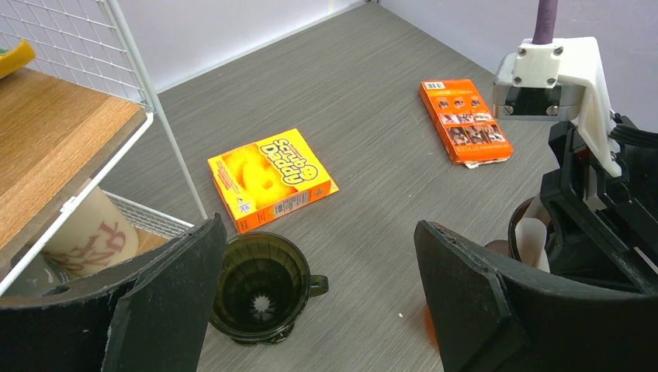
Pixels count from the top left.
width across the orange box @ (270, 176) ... 13.5 centimetres.
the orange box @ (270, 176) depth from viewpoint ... 44.2 centimetres.
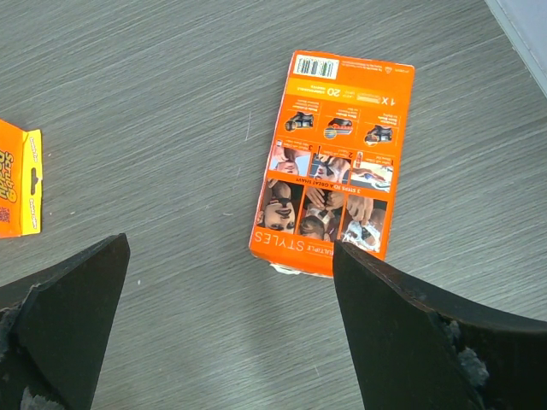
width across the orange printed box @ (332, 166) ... 10.0 centimetres.
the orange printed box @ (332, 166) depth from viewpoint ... 29.1 centimetres.
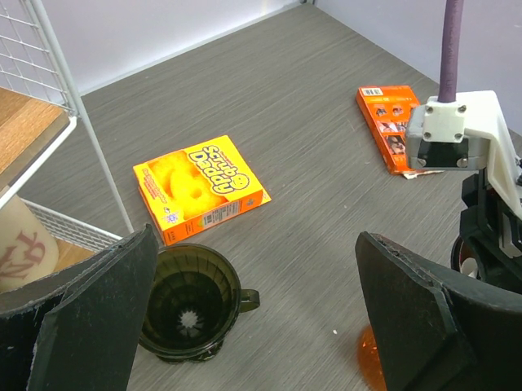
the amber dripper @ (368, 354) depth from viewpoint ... 38.6 centimetres.
